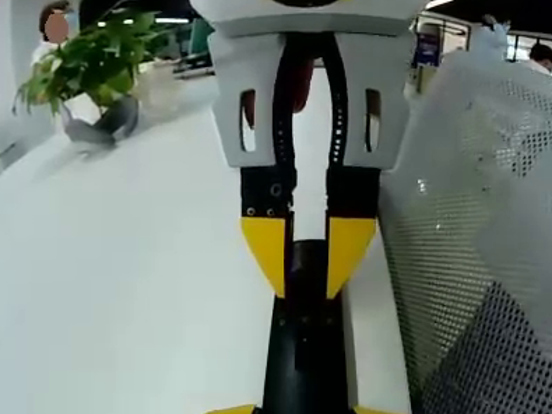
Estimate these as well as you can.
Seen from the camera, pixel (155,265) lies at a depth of 21.2 cm.
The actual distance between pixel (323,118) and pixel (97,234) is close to 41.1 cm.
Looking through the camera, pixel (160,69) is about 57.1 cm away.
